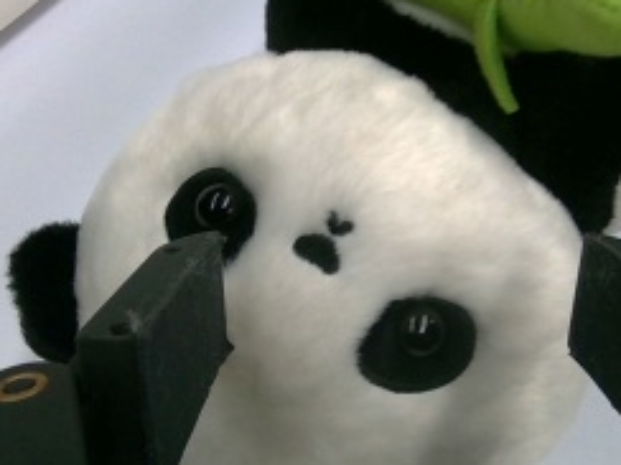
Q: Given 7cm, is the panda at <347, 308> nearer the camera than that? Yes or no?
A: no
